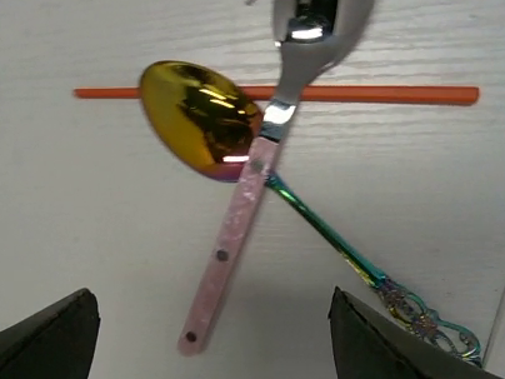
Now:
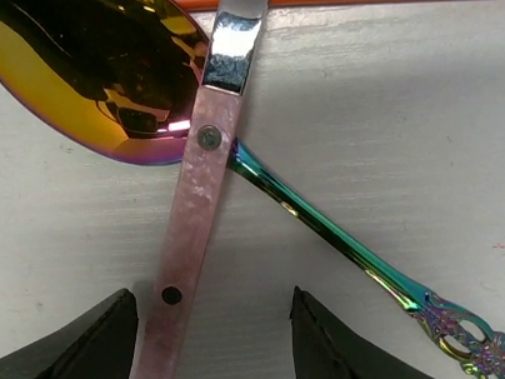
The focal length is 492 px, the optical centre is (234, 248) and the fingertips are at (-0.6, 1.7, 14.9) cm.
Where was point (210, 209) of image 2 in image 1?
[252, 207]
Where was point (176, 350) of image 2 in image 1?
[219, 296]
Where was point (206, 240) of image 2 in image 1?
[247, 226]
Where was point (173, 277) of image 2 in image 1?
[224, 243]
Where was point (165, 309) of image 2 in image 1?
[216, 265]
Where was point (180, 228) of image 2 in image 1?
[233, 215]
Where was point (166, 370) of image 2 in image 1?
[214, 307]
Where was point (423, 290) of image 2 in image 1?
[381, 274]
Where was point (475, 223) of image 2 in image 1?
[416, 235]
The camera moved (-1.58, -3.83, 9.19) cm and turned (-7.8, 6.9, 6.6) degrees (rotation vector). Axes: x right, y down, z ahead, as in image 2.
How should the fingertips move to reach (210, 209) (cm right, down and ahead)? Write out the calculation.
Same point in image 1: (252, 207)
Lens distortion: small
Without the rotation = (252, 207) rotated by (7.8, -6.9, -6.6) degrees = (184, 140)
Disparity in y = 140 − 209 = -69 px
Pixels from centre = 140 − 248 = -108 px
Depth = (focal length × move down − pixels from centre × move ahead) ÷ disparity = (492 × (-3.83) − (-108) × 9.19) ÷ (-69) = (-1884.36 − (-992.52)) ÷ (-69) = -891.84 ÷ (-69) = 12.9 cm
Right of the camera = (x − centre x) × depth ÷ focal length = (210 − 234) × 12.9 ÷ 492 = -0.6 cm
Down from the camera = (y − centre y) × depth ÷ focal length = (209 − 248) × 12.9 ÷ 492 = -1.0 cm
From the fingertips = (right, down, depth) − fingertips = (-0.6, -1.0, 12.9) − (-0.6, 1.7, 14.9) = (0.0, -2.7, -2.0) cm
Between the fingers? no
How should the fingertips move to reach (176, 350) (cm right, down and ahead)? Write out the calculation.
Same point in image 1: (219, 296)
Lens distortion: small
Without the rotation = (219, 296) rotated by (7.8, -6.9, -6.6) degrees = (161, 234)
Disparity in y = 234 − 350 = -116 px
Pixels from centre = 234 − 248 = -14 px
Depth = (focal length × move down − pixels from centre × move ahead) ÷ disparity = (492 × (-3.83) − (-14) × 9.19) ÷ (-116) = (-1884.36 − (-128.66)) ÷ (-116) = -1755.7 ÷ (-116) = 15.1 cm
Right of the camera = (x − centre x) × depth ÷ focal length = (176 − 234) × 15.1 ÷ 492 = -1.8 cm
Down from the camera = (y − centre y) × depth ÷ focal length = (350 − 248) × 15.1 ÷ 492 = 3.1 cm
From the fingertips = (right, down, depth) − fingertips = (-1.8, 3.1, 15.1) − (-0.6, 1.7, 14.9) = (-1.2, 1.4, 0.2) cm
Between the fingers? maybe
